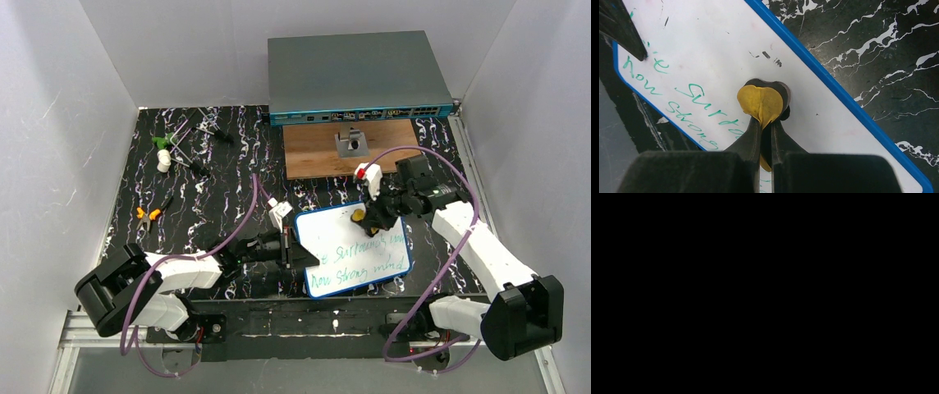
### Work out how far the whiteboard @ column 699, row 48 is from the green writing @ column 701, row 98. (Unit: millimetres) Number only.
56

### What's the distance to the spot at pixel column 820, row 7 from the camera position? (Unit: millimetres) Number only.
249

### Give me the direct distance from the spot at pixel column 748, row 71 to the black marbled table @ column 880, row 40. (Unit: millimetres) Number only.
210

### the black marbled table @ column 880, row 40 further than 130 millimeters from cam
Yes

